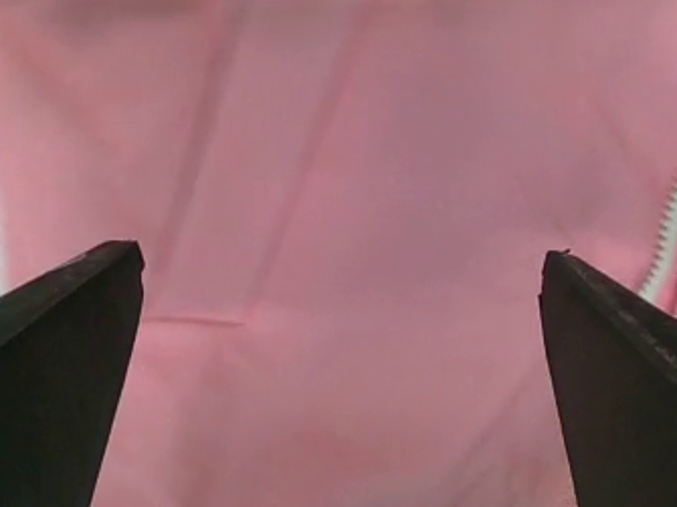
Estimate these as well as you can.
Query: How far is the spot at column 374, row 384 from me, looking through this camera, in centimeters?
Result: Around 25.1 centimeters.
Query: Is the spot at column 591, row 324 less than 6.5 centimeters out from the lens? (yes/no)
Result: No.
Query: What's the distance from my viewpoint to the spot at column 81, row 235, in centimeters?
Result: Around 20.3 centimeters.
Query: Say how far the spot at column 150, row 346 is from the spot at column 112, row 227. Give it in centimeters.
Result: Around 3.6 centimeters.
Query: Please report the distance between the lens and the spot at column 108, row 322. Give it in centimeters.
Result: Around 13.6 centimeters.
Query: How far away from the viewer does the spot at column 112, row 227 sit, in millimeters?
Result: Around 205 millimeters.
